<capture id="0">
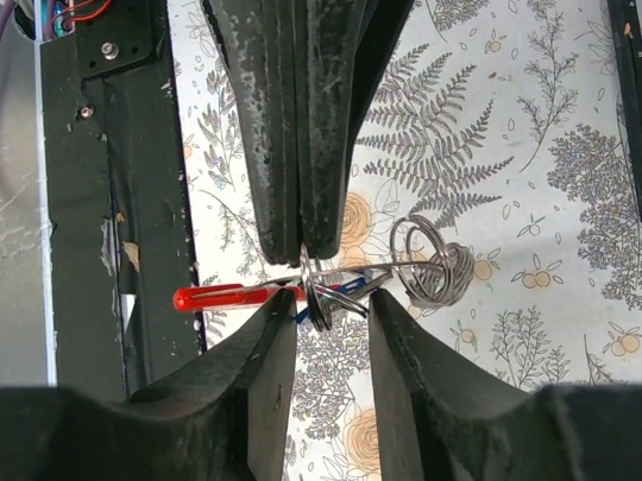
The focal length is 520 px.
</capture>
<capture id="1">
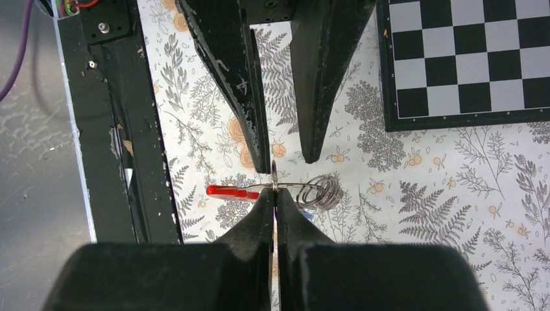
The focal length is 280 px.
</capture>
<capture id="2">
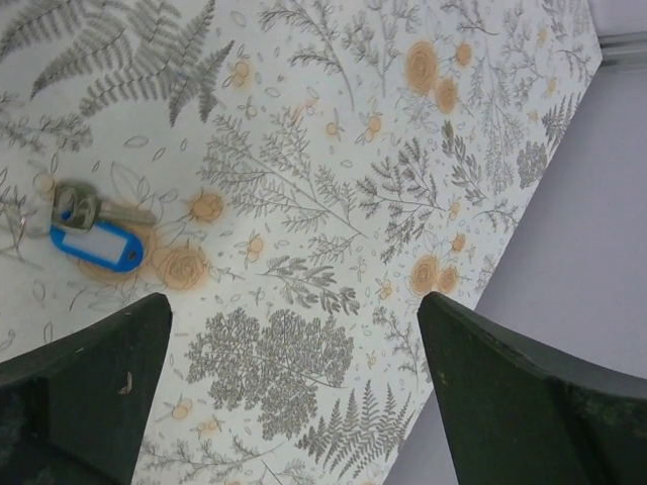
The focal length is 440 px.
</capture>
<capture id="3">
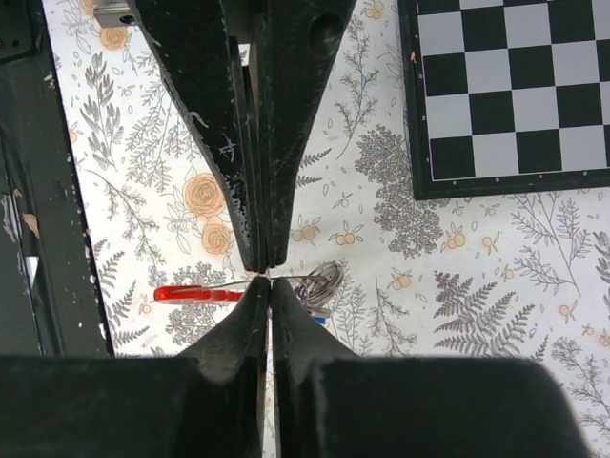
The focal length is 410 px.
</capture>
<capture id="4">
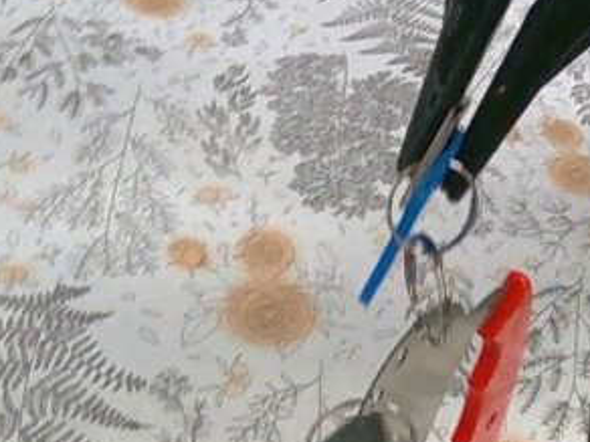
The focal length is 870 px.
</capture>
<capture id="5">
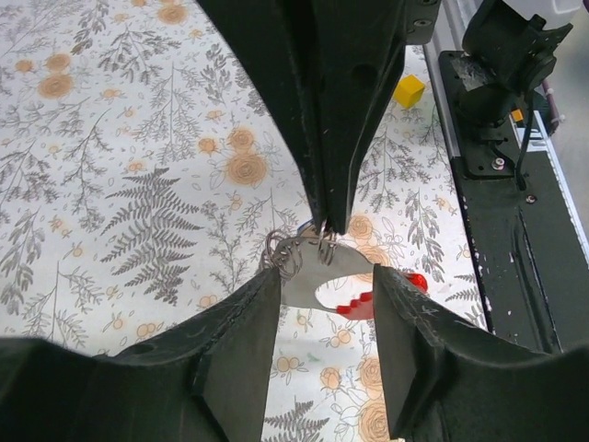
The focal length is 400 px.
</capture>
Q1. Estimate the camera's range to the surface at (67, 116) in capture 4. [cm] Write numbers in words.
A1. fifty-four centimetres

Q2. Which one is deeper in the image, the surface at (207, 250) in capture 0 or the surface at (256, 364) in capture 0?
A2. the surface at (207, 250) in capture 0

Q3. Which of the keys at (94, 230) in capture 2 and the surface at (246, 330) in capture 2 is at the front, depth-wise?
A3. the keys at (94, 230) in capture 2

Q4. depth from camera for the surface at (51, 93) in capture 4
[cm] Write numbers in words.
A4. fifty-five centimetres

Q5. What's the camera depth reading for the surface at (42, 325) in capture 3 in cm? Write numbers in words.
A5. thirty-six centimetres

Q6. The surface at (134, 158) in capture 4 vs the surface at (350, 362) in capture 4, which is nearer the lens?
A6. the surface at (350, 362) in capture 4

